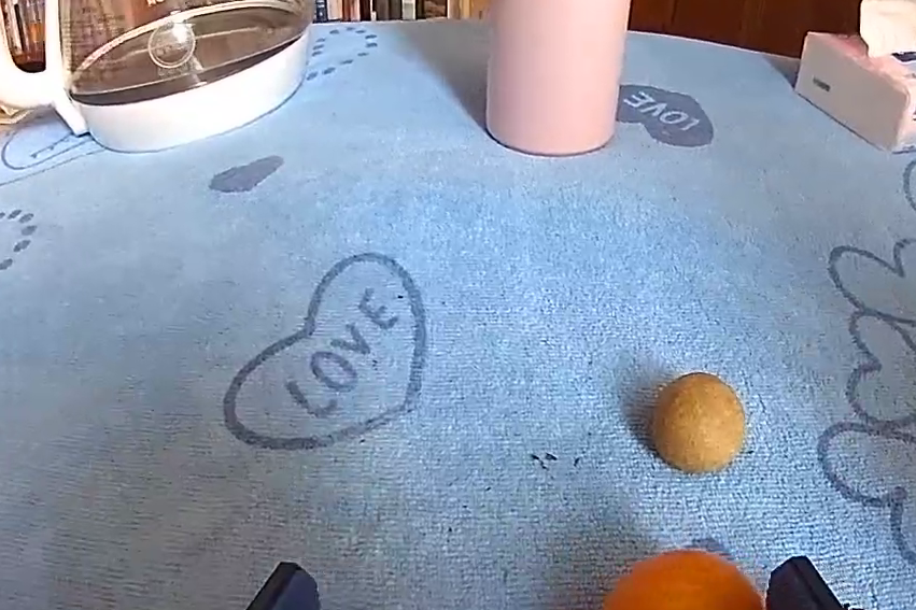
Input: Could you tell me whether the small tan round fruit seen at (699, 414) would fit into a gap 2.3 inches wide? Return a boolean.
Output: True
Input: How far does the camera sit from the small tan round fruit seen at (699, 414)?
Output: 6.5 inches
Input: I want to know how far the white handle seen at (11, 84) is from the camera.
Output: 10.0 inches
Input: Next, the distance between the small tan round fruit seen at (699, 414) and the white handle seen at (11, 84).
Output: 15.5 inches
